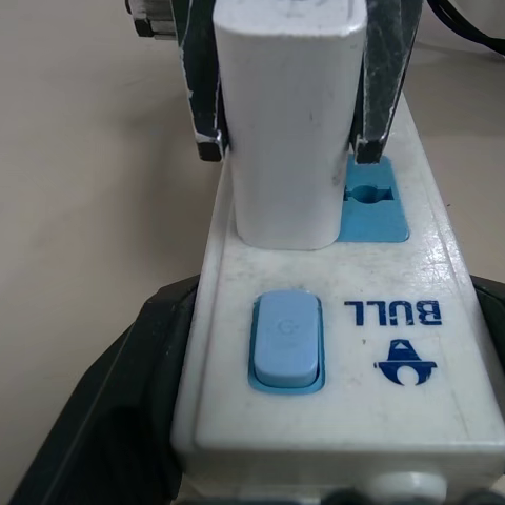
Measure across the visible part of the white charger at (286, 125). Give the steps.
Physical span ≈ 2.1 cm
Opposite edges: (227, 125), (350, 125)
Span in the image = 350 − 227 = 123 px
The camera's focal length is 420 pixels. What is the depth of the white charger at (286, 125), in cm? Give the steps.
Depth = focal length × physical span / span in the image = 420 × 2.1 / 123 = 7.2 cm
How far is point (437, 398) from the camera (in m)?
0.068
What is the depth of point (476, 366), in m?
0.071
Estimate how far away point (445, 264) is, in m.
0.087
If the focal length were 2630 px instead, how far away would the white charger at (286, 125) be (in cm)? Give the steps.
Depth = focal length × physical span / span in the image = 2630 × 2.1 / 123 = 44.9 cm
